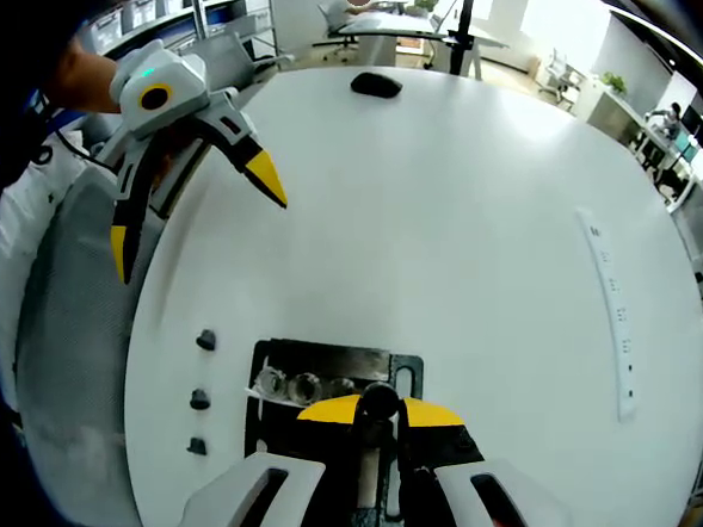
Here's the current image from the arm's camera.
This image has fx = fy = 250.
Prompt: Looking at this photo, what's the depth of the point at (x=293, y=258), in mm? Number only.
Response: 231

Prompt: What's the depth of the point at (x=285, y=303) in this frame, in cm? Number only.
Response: 21.0

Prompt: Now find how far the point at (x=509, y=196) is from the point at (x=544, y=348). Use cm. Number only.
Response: 18.6

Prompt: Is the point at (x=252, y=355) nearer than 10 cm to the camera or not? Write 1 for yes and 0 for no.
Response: 0

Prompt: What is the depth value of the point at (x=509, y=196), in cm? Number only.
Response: 26.1

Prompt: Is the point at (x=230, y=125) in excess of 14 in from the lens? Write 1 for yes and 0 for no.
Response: 0

